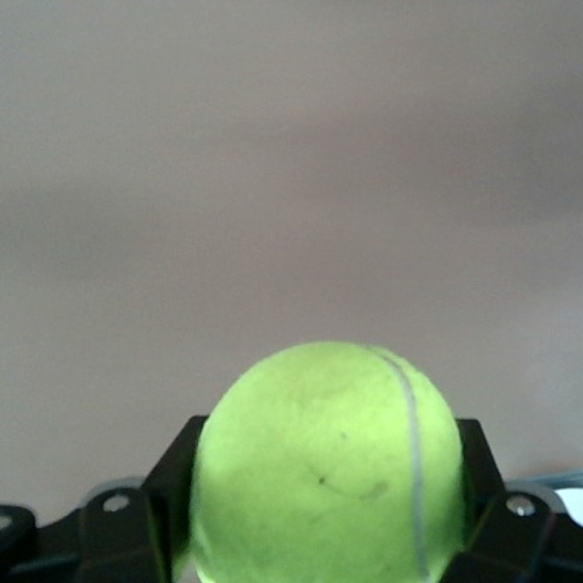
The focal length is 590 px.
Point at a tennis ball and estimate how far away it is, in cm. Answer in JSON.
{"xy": [328, 484], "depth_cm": 11.3}
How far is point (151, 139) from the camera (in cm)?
33.3
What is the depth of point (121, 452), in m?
0.478
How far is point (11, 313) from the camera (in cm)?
38.7
